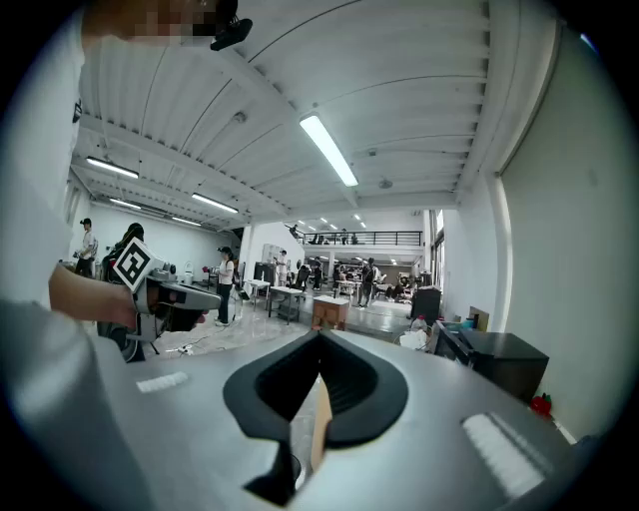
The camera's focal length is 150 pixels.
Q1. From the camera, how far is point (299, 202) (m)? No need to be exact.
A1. approx. 3.6m

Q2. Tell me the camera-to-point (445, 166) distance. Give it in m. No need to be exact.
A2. approx. 1.6m

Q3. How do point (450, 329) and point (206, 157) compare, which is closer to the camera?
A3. point (450, 329)

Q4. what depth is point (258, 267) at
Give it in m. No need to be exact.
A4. approx. 4.6m

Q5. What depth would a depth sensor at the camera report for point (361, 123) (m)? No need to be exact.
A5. approx. 1.3m

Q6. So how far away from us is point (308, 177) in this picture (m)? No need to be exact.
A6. approx. 2.5m

